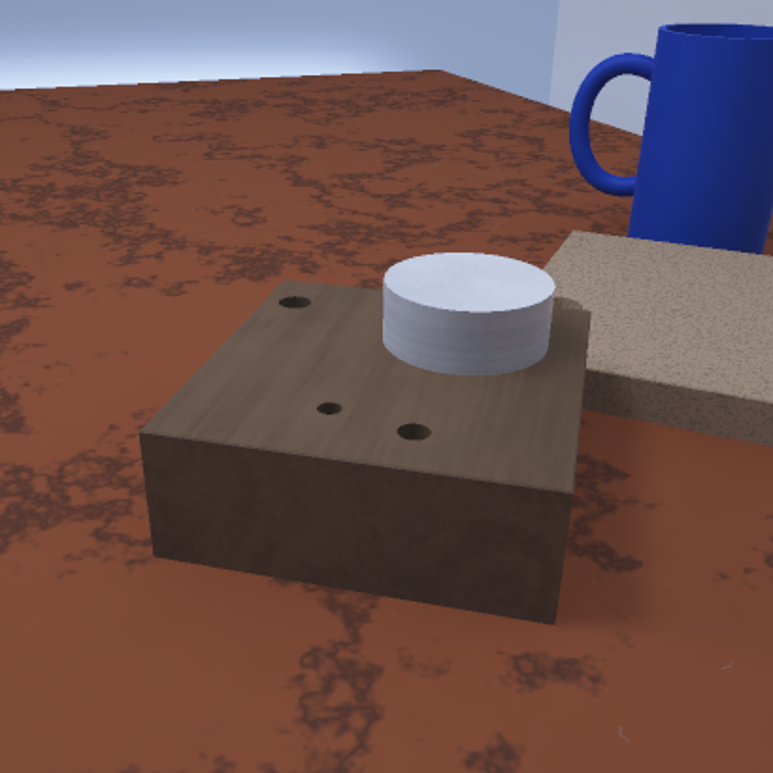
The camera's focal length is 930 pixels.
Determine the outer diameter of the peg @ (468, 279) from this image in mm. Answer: 47 millimetres
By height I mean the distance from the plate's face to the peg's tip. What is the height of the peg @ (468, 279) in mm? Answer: 18 millimetres
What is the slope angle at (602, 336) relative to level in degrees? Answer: 0°
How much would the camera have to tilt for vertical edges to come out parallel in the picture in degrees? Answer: 27°
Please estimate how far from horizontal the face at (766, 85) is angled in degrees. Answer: 90°
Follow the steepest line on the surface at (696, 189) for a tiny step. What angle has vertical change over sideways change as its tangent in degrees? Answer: 90°
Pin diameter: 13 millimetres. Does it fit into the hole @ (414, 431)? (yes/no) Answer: no
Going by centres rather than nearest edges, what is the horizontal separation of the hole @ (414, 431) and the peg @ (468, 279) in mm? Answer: 57 millimetres
